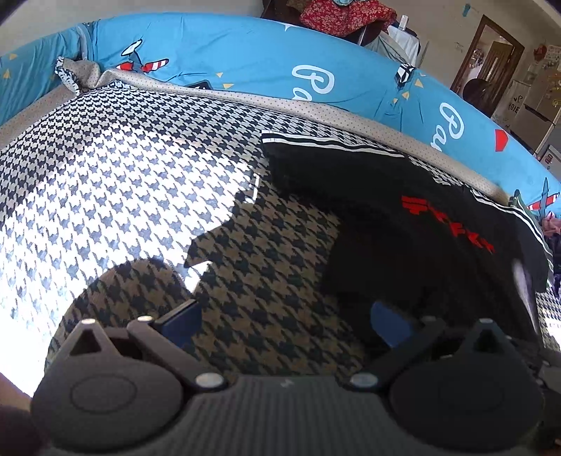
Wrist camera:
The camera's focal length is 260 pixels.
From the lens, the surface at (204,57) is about 40 cm away.
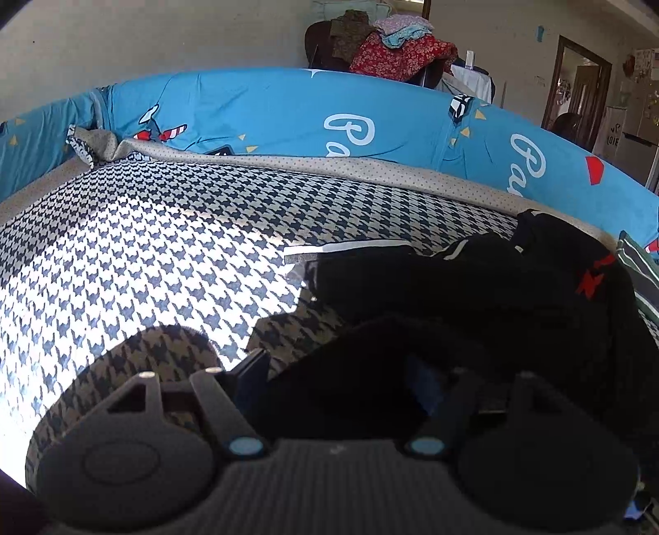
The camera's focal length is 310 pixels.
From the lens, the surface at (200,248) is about 28 cm away.
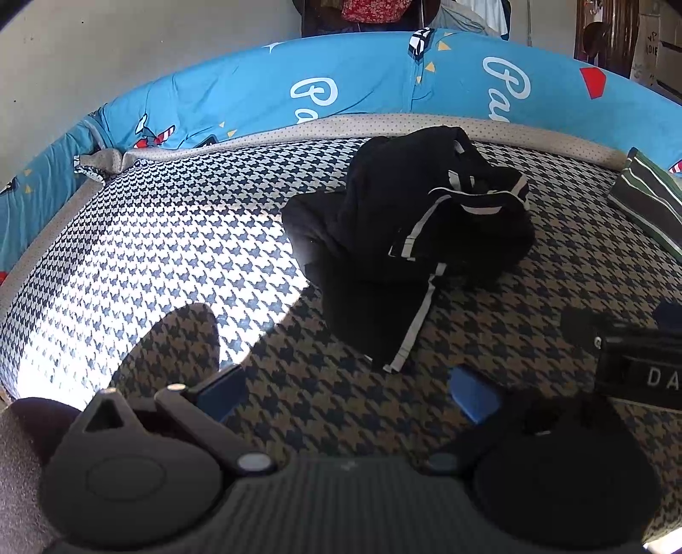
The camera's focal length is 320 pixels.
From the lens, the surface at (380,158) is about 28 cm away.
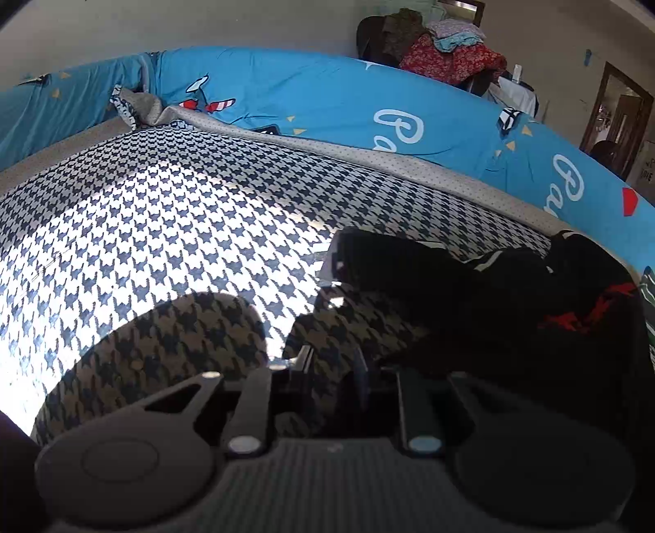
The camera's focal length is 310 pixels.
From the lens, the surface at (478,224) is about 38 cm away.
